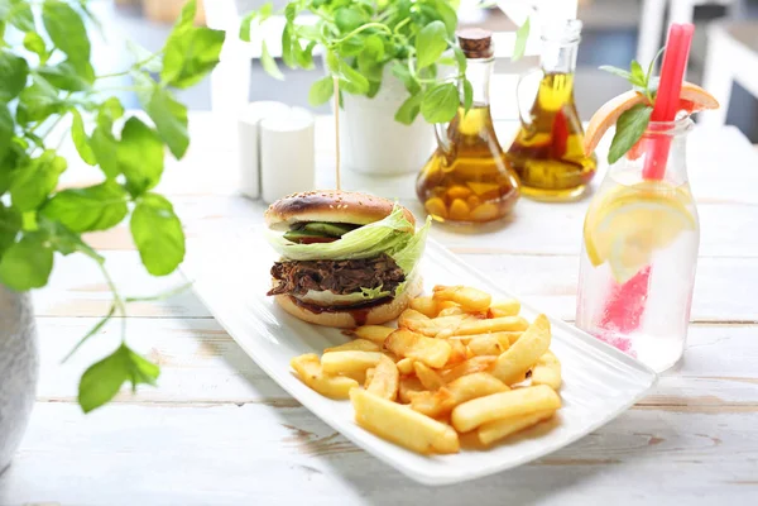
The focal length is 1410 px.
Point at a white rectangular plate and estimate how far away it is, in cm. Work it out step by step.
Position in the image: (289, 338)
Edge pixels: (183, 270), (612, 418)
Apparent size = √((612 − 183)² + (418 − 270)²) = 454 px
True size ≈ 30.7 cm
Distance from the camera = focal length × true size ÷ apparent size = 1410 × 30.7 ÷ 454 = 95.3 cm
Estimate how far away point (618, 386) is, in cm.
91.2
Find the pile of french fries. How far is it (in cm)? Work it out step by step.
Position in the image: (444, 372)
Edge pixels: (302, 380), (560, 364)
Apparent size = √((560 − 302)² + (380 − 364)²) = 258 px
True size ≈ 16.6 cm
Distance from the camera = focal length × true size ÷ apparent size = 1410 × 16.6 ÷ 258 = 90.7 cm
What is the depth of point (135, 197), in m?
0.728
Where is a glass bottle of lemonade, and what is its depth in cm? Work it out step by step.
Position in the image: (642, 254)
Edge pixels: (632, 353), (655, 123)
Apparent size = √((655 − 632)² + (353 − 123)²) = 231 px
True size ≈ 15.4 cm
Distance from the camera = focal length × true size ÷ apparent size = 1410 × 15.4 ÷ 231 = 94.0 cm
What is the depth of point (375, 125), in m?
1.261
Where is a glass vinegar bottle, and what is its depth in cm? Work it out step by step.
Position in the image: (469, 151)
Edge pixels: (464, 222), (479, 29)
Apparent size = √((479 − 464)² + (222 − 29)²) = 194 px
True size ≈ 15.9 cm
Distance from the camera = focal length × true size ÷ apparent size = 1410 × 15.9 ÷ 194 = 115.6 cm
